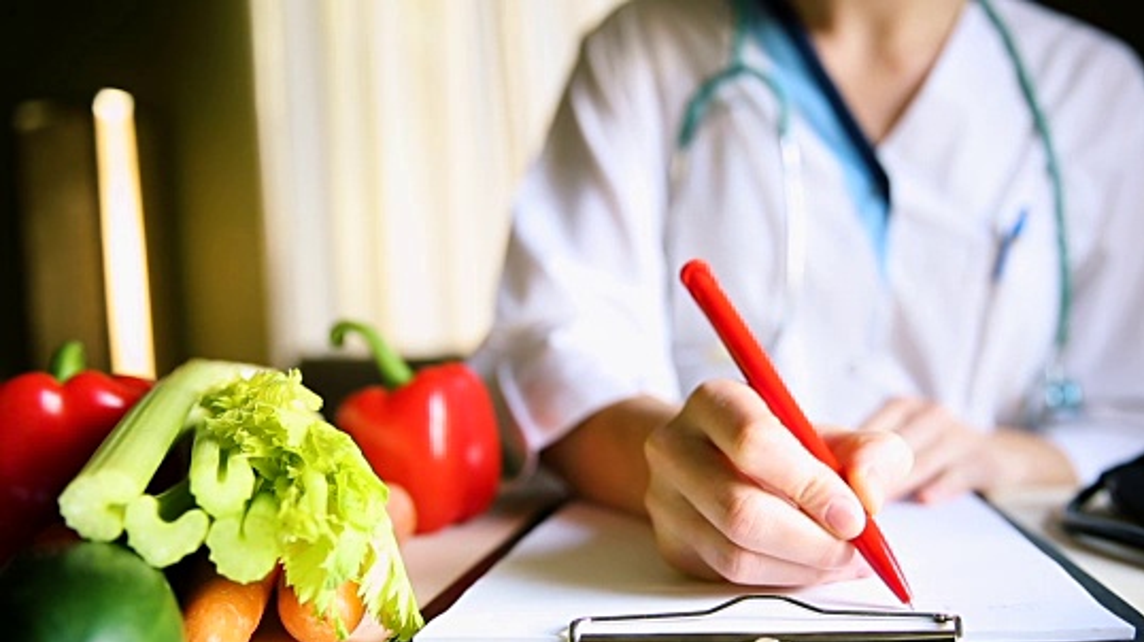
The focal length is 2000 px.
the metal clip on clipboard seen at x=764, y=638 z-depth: 0.56m.
